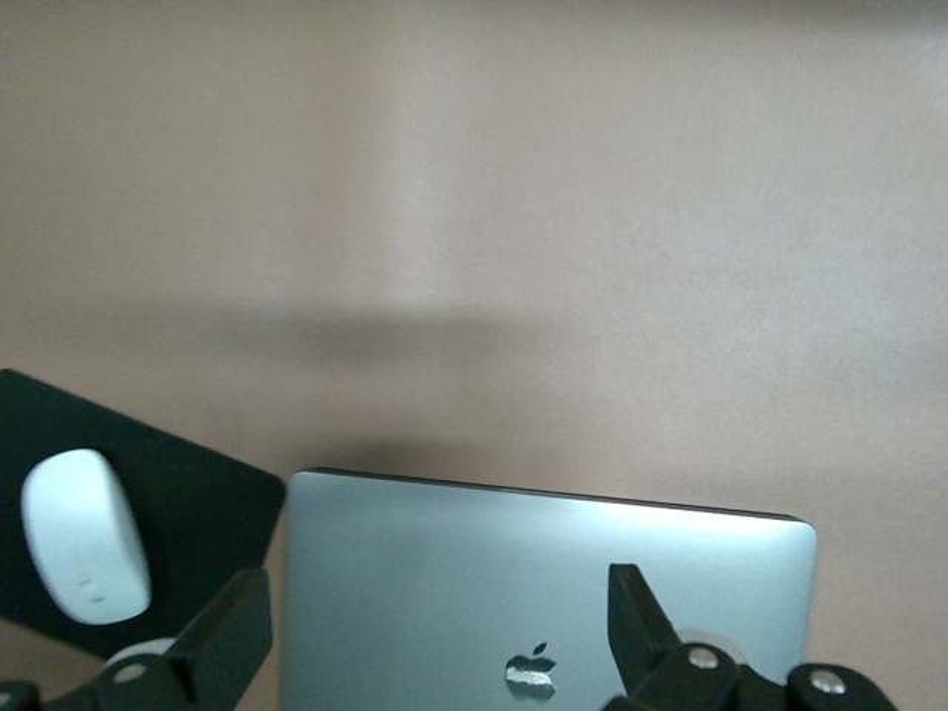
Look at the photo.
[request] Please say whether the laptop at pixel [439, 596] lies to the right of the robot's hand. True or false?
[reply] false
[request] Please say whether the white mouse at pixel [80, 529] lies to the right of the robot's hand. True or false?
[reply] false
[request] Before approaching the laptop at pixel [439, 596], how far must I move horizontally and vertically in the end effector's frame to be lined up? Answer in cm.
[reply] Aligning the claw with the laptop at pixel [439, 596] in gripper coordinates takes 1.3 cm to the left and 9.2 cm down.
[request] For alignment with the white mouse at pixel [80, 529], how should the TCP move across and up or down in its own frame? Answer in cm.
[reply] It's 23.1 cm to the left and 5.5 cm down.
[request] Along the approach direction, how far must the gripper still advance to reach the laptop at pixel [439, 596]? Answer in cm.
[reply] Looks like 16.8 cm.
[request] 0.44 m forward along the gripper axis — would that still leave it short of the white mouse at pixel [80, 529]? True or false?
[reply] false
